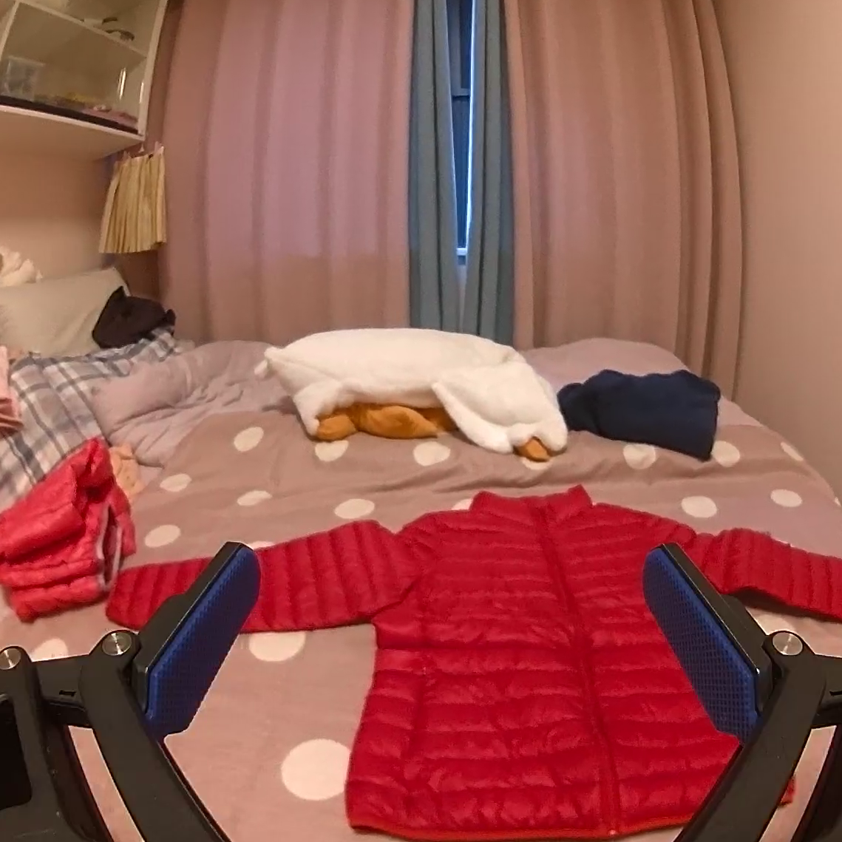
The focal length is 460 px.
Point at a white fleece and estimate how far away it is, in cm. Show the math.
Position in the image: (418, 381)
Opposite edges: (274, 375), (556, 399)
Size in the image = √((556 - 274)² + (399 - 375)²) = 283 px
Physical size ≈ 57.5 cm
Depth = focal length × physical size / size in the image = 460 × 57.5 / 283 = 93.5 cm
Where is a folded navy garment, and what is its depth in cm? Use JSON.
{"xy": [647, 410], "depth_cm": 83.9}
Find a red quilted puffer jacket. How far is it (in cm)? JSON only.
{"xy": [530, 656], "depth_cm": 41.0}
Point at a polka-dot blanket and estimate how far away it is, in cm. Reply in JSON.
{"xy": [307, 478], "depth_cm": 82.3}
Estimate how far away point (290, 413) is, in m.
0.969
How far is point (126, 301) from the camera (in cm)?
126.1
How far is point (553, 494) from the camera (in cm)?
74.1
